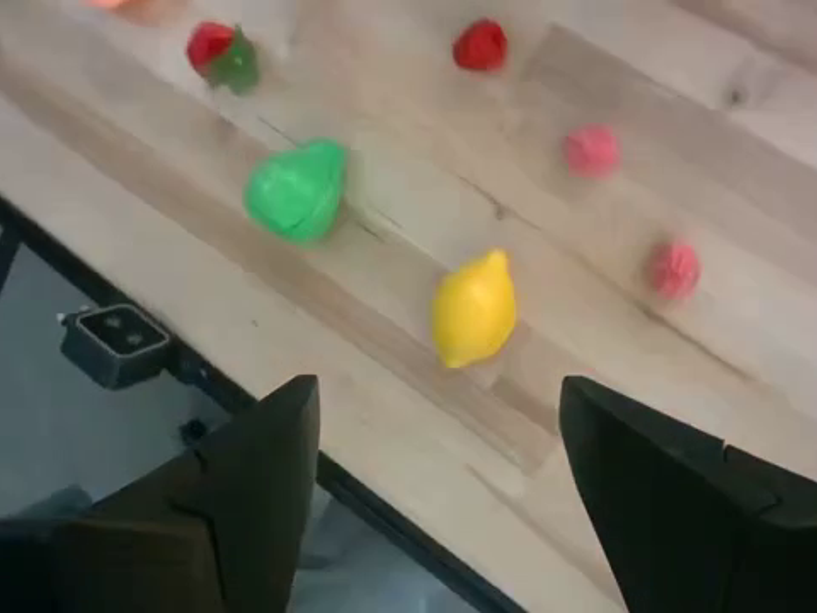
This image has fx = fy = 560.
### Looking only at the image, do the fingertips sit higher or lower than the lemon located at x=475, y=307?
lower

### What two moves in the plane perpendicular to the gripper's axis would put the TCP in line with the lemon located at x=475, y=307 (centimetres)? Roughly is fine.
right: 2 centimetres, down: 4 centimetres

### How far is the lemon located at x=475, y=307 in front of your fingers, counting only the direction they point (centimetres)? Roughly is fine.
about 16 centimetres

